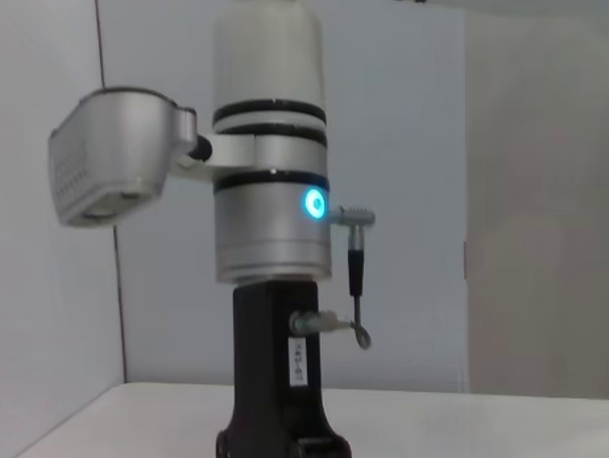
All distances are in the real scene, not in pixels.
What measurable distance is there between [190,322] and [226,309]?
0.146 feet

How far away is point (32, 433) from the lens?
76.2 cm

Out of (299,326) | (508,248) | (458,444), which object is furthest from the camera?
(508,248)

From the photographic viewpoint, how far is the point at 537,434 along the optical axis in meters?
0.74

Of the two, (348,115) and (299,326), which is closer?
(299,326)

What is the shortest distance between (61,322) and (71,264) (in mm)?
60

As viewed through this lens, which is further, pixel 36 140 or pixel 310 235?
pixel 36 140

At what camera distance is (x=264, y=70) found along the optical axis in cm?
40.9

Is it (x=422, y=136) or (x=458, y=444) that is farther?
(x=422, y=136)

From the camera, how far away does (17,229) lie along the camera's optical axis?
0.73 meters

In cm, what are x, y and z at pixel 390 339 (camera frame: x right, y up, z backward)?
(9.7, -12.5, -90.3)

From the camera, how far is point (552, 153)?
1853 millimetres

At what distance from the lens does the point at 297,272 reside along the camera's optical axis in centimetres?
39.5

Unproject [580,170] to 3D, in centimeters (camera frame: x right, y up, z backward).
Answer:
(64.2, 13.5, -185.7)

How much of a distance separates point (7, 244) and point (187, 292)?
243 mm

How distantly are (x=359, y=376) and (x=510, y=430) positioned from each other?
0.671 feet

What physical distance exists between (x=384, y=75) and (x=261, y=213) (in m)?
0.51

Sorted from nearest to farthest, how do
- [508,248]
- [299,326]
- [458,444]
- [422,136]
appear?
1. [299,326]
2. [458,444]
3. [422,136]
4. [508,248]

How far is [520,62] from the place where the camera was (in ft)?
6.00

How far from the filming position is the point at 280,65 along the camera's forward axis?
410mm

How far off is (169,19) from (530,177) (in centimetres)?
119.7

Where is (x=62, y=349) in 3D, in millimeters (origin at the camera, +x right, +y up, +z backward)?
(-239, -119, -811)

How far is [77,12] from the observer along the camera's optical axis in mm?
842
